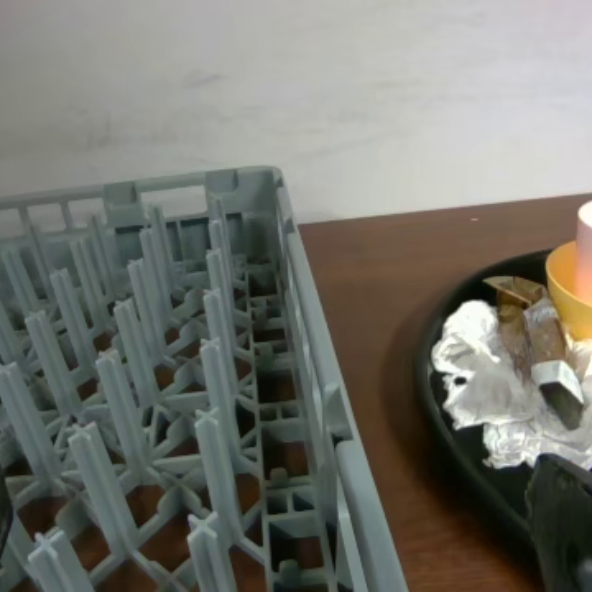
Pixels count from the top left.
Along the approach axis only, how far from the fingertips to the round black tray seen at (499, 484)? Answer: 13.7 centimeters.
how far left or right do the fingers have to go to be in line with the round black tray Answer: 11.9 centimeters right.
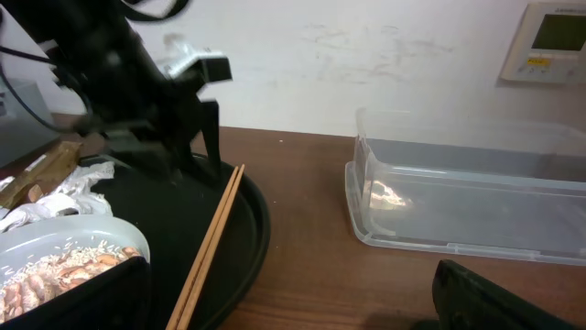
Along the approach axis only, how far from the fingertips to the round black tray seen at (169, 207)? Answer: 25.5 centimeters.
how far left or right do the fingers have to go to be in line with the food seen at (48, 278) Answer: 22.3 centimeters left.
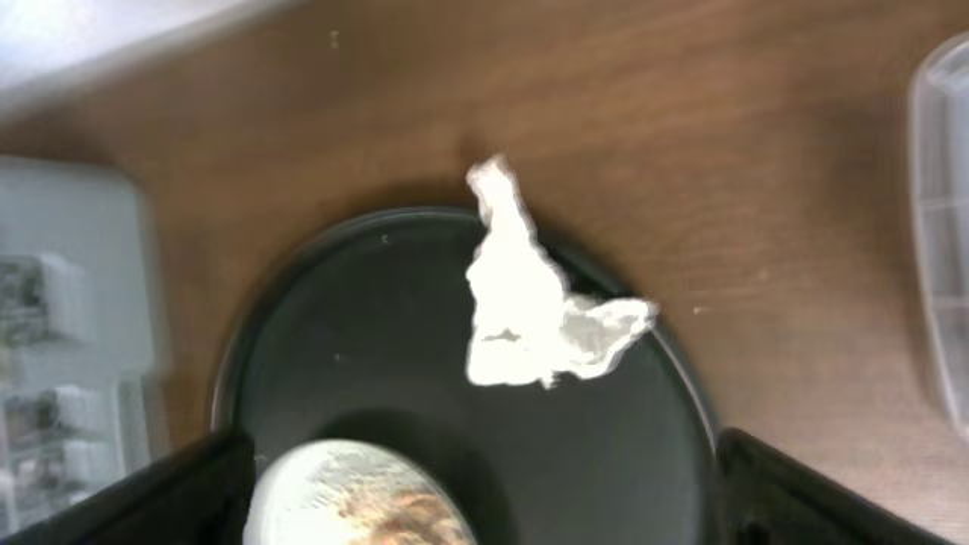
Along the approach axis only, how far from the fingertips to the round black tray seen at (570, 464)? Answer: 15.1 centimeters.
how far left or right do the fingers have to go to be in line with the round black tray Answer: 5.4 centimeters right.
